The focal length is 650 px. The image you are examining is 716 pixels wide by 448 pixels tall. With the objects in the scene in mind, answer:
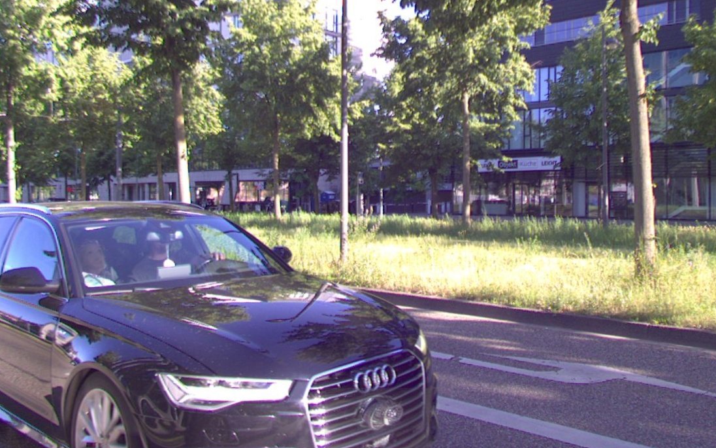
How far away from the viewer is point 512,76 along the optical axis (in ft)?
79.8

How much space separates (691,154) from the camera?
4337 centimetres

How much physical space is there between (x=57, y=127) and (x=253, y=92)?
1984cm

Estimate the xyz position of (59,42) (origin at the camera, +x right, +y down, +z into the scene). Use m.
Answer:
(-9.44, -5.61, 20.60)

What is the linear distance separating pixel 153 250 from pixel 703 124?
16.6 m

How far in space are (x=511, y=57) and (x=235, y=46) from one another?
1221 cm

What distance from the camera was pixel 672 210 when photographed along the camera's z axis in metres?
44.5

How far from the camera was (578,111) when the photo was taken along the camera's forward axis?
1227 inches

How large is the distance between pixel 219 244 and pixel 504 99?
850 inches

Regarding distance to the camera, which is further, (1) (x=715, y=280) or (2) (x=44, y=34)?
(2) (x=44, y=34)

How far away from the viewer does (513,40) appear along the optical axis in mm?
21677

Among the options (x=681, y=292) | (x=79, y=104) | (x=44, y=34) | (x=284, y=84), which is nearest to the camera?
(x=681, y=292)

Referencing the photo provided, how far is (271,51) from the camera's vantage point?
27.3m

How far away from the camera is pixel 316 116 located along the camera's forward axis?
1136 inches

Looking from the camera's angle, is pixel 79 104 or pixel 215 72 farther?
pixel 79 104

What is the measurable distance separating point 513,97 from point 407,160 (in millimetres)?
13361

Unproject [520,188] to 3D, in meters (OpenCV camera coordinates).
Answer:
(12.39, -2.67, 49.01)

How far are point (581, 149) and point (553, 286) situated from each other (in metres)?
23.8

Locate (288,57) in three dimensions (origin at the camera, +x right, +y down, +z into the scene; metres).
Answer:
(-3.09, -7.20, 28.80)

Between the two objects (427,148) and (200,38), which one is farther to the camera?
(427,148)

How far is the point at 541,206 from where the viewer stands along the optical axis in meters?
48.1

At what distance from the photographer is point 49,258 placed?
4.71 metres

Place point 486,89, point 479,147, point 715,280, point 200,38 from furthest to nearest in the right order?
point 479,147 > point 486,89 > point 200,38 > point 715,280
